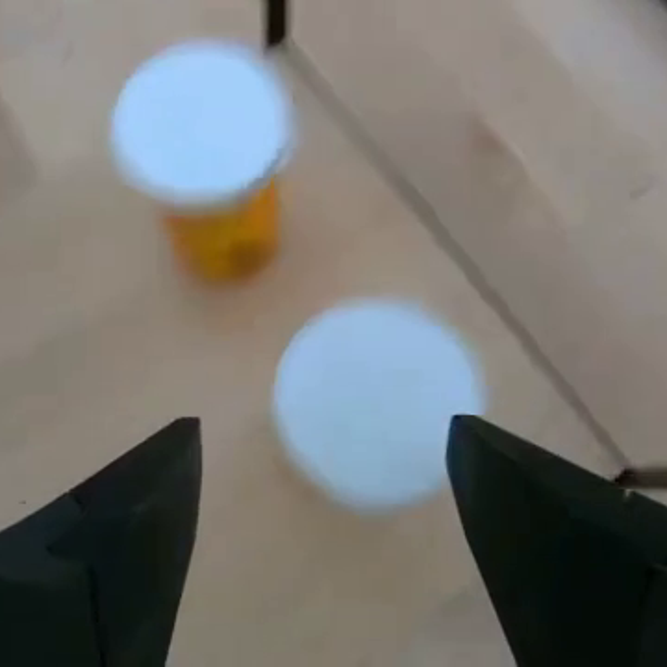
The sideways correction needed to align the end effector with the white cap located at (202, 108) is 1.1 in left.
The forward distance from the fingertips along the approach axis to the white cap located at (202, 108) is 2.6 in.
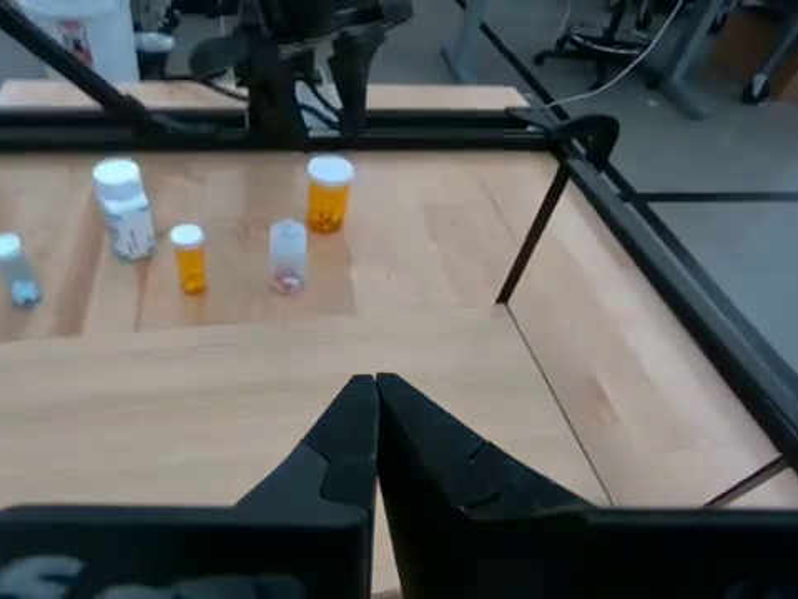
The sideways correction needed to align the end effector with the white cap located at (330, 168) is 0.1 in left.
The forward distance from the fingertips along the approach axis to the white bottle located at (115, 173) is 14.7 in.
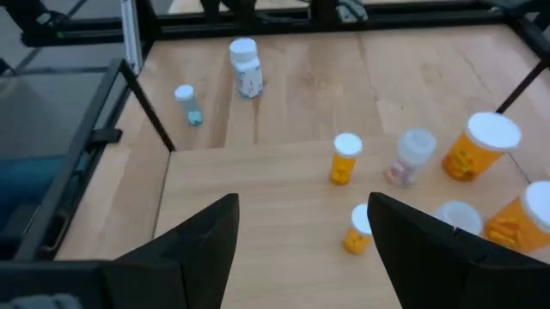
The sideways correction needed to align the end effector with the translucent cap located at (243, 51) is 2.4 in left.
The forward distance from the fingertips along the approach axis to the white cap located at (493, 131) is 6.1 in.
